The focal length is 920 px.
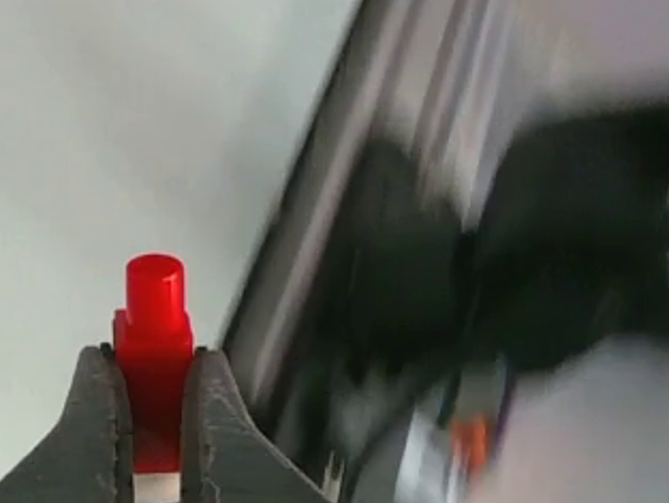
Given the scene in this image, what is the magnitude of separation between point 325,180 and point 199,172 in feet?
0.24

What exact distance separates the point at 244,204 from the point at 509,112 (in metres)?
0.24

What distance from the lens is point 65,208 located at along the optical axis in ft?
1.03

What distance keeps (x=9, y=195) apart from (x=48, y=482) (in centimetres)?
23.0

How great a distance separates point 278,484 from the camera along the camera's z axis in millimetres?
90

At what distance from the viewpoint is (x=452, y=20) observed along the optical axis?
0.55m

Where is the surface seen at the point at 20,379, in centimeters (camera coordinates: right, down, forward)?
(-10.2, 4.2, 28.6)

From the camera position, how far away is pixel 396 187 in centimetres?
44.7

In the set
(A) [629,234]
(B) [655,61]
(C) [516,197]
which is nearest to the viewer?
(A) [629,234]

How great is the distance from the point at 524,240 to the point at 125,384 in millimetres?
214

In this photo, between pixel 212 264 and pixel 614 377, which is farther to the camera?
pixel 614 377

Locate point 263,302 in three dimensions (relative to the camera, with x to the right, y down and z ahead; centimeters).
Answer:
(-3.0, 2.1, 37.8)

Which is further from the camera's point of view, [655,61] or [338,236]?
[655,61]

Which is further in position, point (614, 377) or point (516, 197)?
point (614, 377)

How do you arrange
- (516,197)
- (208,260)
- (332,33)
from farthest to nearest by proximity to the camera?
1. (332,33)
2. (208,260)
3. (516,197)

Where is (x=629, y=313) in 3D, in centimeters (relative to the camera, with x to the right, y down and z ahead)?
(9.2, 2.0, 31.4)

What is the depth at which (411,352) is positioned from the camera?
14.86 inches

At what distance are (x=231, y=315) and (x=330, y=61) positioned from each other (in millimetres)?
154

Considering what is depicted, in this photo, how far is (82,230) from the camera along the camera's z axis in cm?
31.9

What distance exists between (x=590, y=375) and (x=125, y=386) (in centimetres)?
48.9

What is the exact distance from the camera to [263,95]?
1.354 ft

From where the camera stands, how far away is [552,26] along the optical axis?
0.64 meters

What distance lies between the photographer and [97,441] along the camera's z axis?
0.325ft
